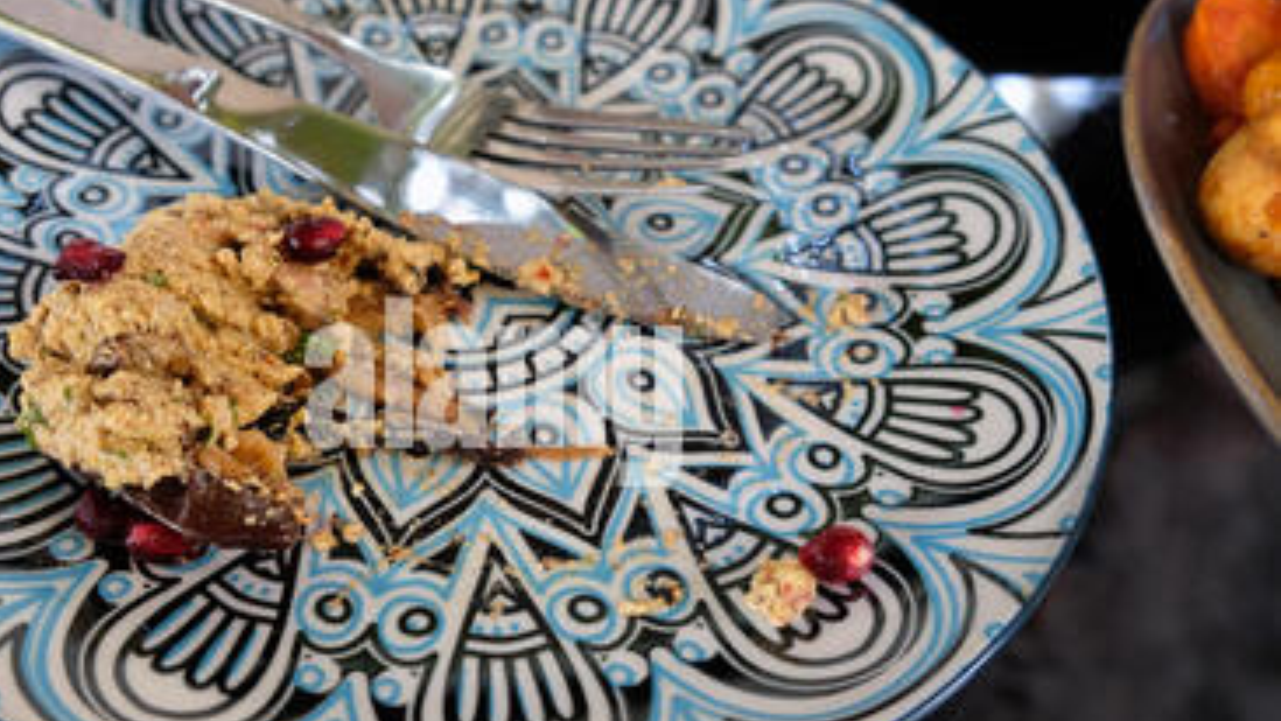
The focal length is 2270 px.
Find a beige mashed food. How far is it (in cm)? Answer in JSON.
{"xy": [215, 348], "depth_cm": 42.7}
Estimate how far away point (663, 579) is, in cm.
41.1
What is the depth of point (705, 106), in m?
0.498
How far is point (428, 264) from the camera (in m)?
0.451
